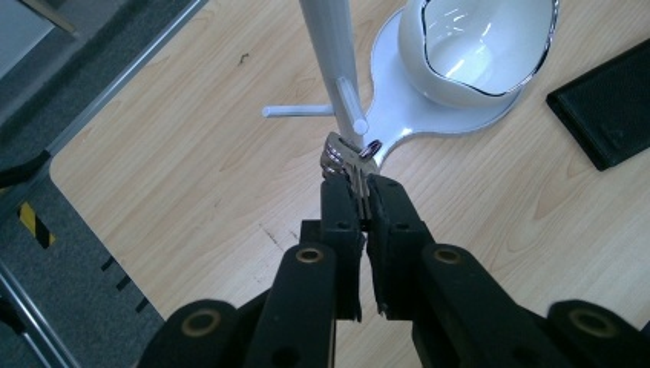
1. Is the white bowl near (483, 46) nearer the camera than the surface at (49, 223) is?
yes
